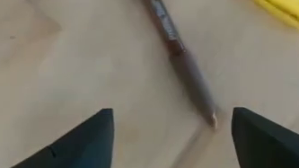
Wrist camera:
Up or down in my own frame, to aim at the dark pen at (158,12)? Use a full sentence.
Pointing the TCP at the dark pen at (158,12) means moving it in the image up.
What is the projected distance from the fingertips to the dark pen at (158,12) along the approach direction (m)? Use a full sentence.
Measured along the approach axis, the fingertips are short of the dark pen at (158,12) by 0.062 m.
How much do the fingers need to go left or right to get in line with the dark pen at (158,12) (m)? Use a full sentence.
Lining my fingers up with the dark pen at (158,12) takes a sideways move of 0.008 m left.
